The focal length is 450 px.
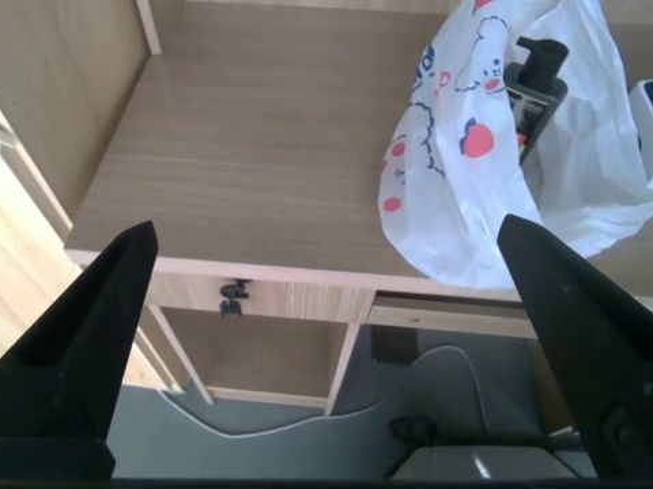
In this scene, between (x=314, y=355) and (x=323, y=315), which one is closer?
(x=323, y=315)

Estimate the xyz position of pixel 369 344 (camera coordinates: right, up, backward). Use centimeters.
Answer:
(10.4, -25.6, -116.5)

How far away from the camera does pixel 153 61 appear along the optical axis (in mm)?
609

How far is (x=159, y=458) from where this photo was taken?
0.97 metres

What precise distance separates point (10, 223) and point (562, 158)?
0.60 m

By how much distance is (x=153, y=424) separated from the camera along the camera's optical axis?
1.00 metres

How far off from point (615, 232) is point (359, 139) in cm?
27.5

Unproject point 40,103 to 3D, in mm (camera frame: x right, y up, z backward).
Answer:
(-276, 136, -416)

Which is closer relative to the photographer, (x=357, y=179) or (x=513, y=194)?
(x=513, y=194)

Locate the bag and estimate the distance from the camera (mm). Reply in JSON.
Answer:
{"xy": [461, 165], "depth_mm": 374}

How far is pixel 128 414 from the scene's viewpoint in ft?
3.33

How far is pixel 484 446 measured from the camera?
3.441 feet

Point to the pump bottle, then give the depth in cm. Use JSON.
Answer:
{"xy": [533, 82], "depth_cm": 46.0}

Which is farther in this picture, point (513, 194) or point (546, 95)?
point (546, 95)

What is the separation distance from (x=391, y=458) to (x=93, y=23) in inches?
38.61

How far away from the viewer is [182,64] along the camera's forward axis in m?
0.61

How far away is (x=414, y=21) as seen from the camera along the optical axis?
712mm

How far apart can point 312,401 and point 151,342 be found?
39.3 centimetres

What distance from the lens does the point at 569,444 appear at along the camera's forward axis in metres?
1.07
